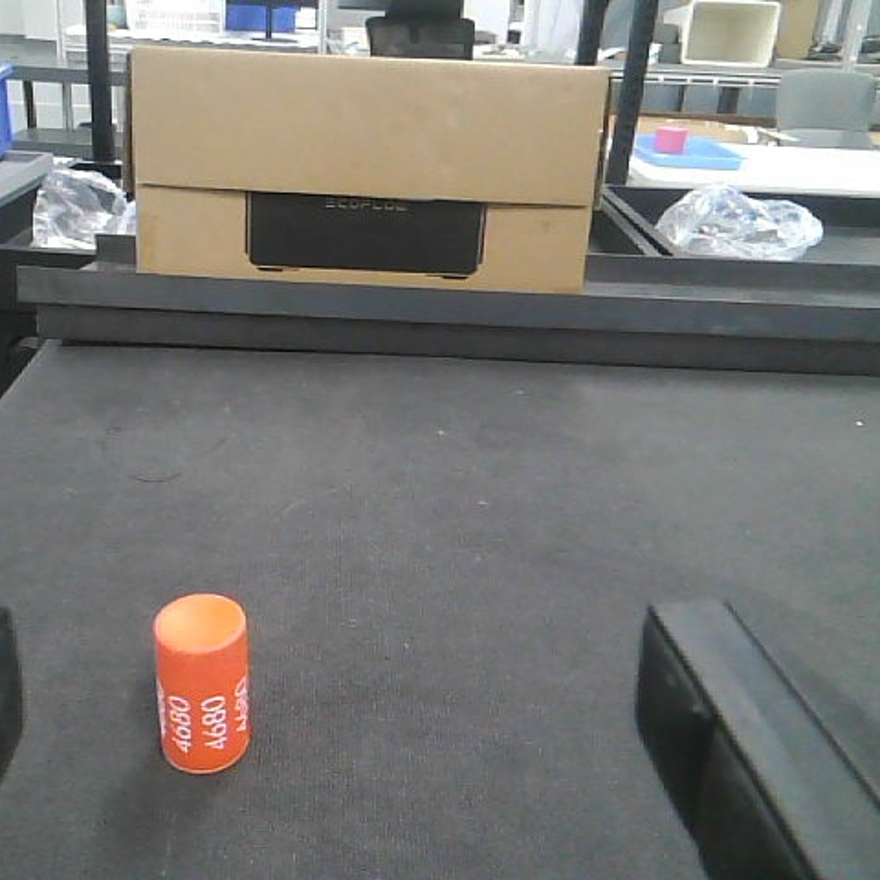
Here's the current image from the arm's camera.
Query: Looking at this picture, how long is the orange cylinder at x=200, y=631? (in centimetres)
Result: 8.9 centimetres
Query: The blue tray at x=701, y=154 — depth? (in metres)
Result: 2.283 metres
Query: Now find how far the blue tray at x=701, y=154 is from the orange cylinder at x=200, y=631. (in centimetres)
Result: 221.3 centimetres
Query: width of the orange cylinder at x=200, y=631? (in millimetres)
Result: 44 millimetres
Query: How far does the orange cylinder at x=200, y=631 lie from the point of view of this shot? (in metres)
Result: 0.444 metres
